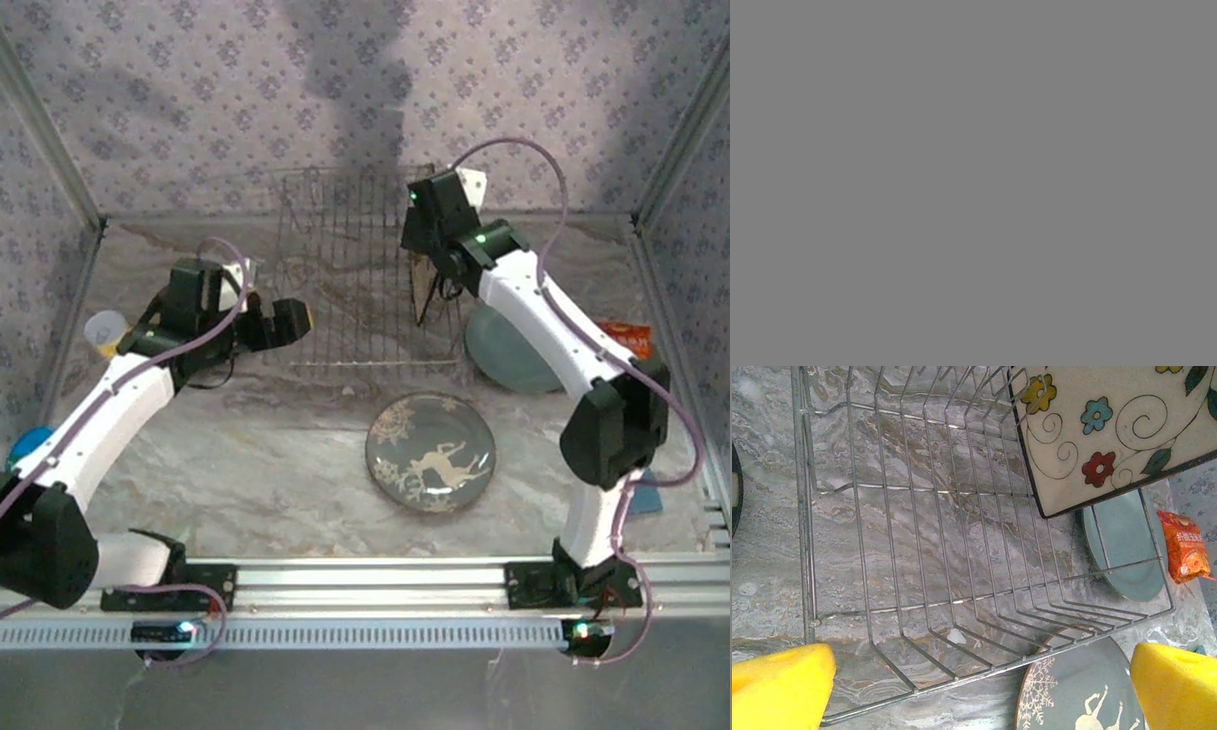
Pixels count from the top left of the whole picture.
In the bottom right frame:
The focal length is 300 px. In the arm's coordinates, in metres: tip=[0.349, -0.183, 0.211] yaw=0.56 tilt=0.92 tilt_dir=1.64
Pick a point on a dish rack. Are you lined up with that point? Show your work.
Dish rack: at (922, 594)
Going straight down, the gripper lands at: (859, 653)
Error right in the picture: about 0.053 m
Error up in the picture: about 0.056 m
Picture right, in the arm's axes = (cos(yaw), sin(yaw)) = (cos(0.56), sin(0.56)) = (0.847, 0.531)
Picture up, in the arm's axes = (-sin(yaw), cos(yaw)) = (-0.531, 0.847)
Move = error right * picture right + error up * picture up = 0.053 * (0.847, 0.531) + 0.056 * (-0.531, 0.847) = (0.015, 0.076) m
Goal = tip + move = (0.349, -0.183) + (0.015, 0.076) = (0.364, -0.107) m
Distance to move = sqrt(0.015^2 + 0.076^2) = 0.077 m
Lined up (within 0.02 m)? 0.077 >= 0.02, so no
